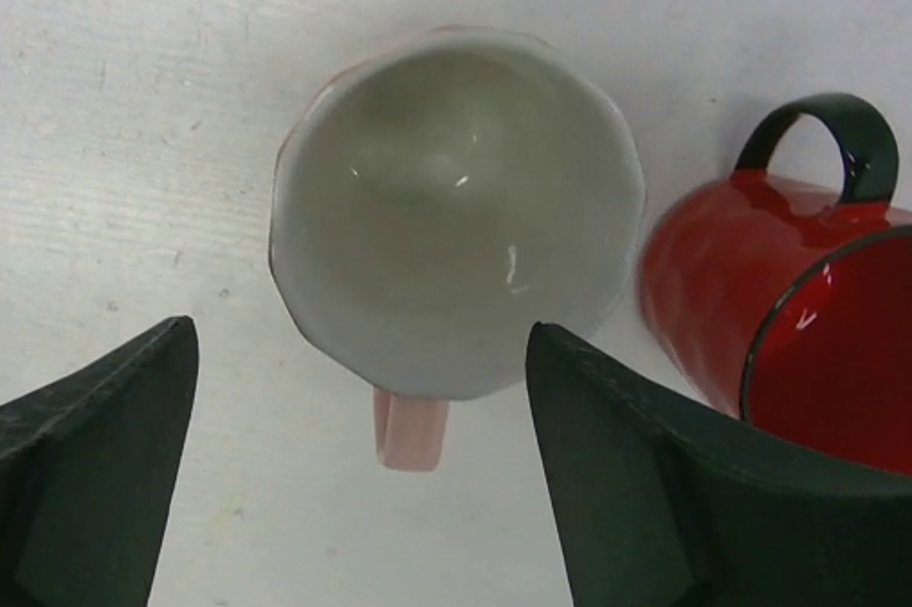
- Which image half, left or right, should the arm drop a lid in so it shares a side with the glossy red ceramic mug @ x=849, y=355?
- right
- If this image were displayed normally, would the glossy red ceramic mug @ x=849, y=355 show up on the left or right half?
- right
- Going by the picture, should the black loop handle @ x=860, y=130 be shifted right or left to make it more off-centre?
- right
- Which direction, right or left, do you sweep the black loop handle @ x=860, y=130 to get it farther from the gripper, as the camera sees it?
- right
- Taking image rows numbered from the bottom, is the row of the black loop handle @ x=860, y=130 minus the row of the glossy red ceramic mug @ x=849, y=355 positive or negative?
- positive
